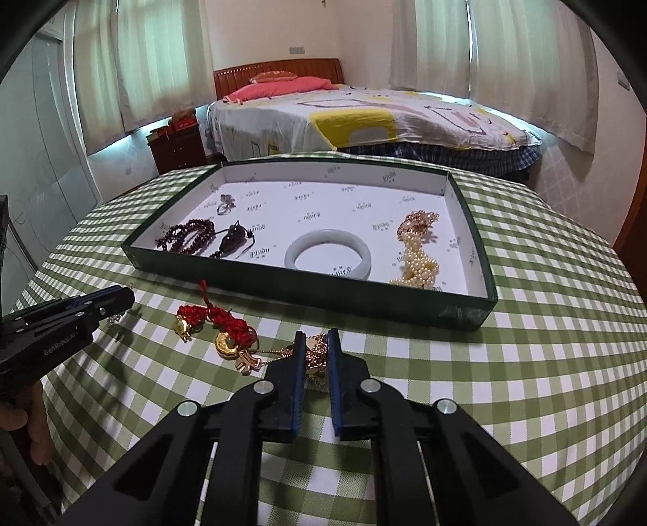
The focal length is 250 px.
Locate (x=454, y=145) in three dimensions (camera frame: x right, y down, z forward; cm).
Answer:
(43.8, -41.4, 60.2)

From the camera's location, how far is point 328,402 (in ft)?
0.412

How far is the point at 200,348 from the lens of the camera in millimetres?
155

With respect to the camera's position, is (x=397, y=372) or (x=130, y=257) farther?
(x=130, y=257)

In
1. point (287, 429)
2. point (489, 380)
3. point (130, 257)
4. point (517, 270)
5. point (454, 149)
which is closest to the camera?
point (287, 429)

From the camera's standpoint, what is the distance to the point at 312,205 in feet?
0.901

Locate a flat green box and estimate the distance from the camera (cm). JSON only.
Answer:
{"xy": [465, 312], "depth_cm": 13.2}

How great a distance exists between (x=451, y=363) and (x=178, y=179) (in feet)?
1.687

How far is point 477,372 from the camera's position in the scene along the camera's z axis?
12.4 centimetres

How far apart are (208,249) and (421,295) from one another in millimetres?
199

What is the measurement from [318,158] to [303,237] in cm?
14.9

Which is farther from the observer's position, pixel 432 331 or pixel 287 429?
pixel 432 331

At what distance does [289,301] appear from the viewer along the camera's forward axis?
17.7cm

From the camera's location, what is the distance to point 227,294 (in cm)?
19.0

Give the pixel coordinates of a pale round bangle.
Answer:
(328,253)

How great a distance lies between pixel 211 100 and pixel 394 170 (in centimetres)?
230.0

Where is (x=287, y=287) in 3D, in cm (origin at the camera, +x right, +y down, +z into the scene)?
(-1.8, 0.6, 16.3)

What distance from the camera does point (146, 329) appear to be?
168mm

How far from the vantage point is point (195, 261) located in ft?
0.569
